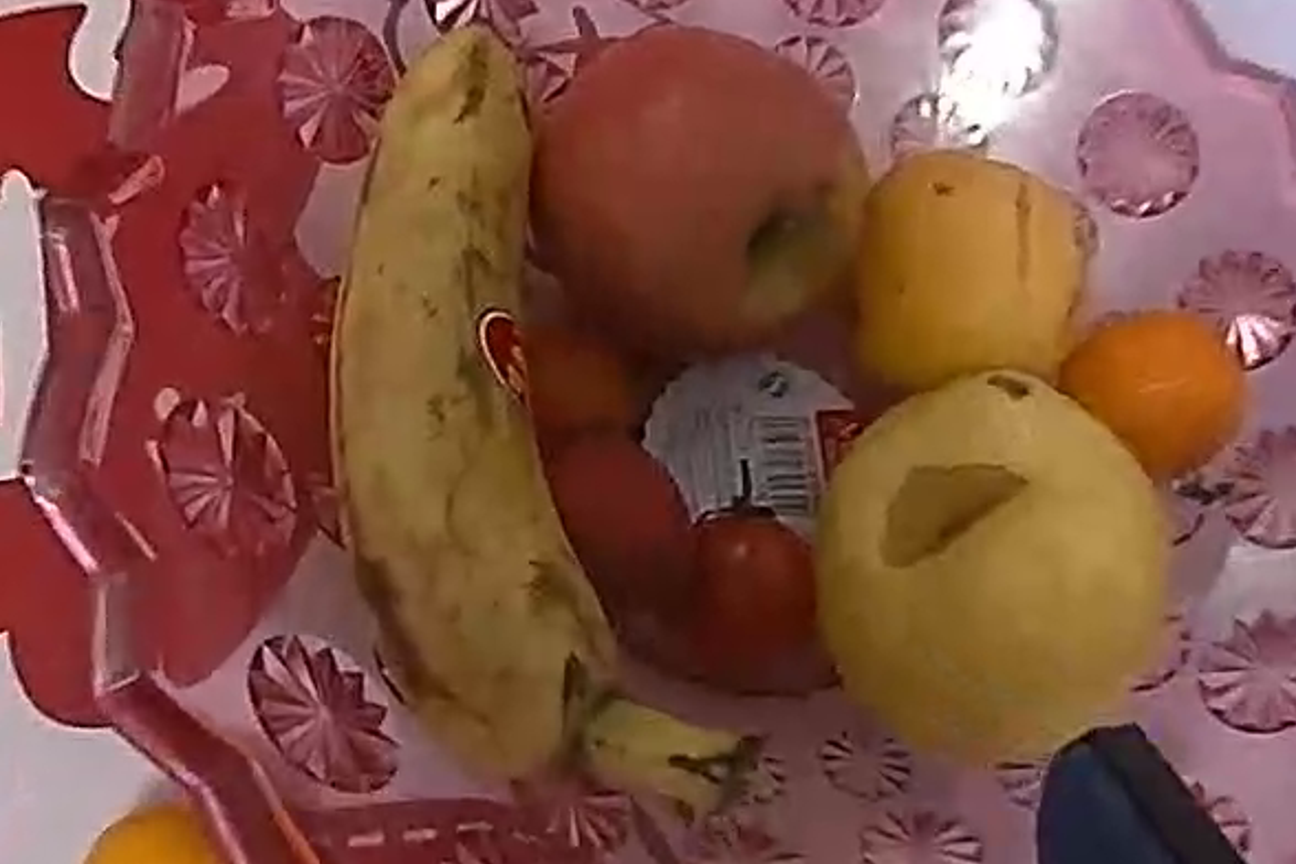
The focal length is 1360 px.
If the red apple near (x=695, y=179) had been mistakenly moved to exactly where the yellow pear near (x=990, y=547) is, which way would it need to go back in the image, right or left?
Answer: left
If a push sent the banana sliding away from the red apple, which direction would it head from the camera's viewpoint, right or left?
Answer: left
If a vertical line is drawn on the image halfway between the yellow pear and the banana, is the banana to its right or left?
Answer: left
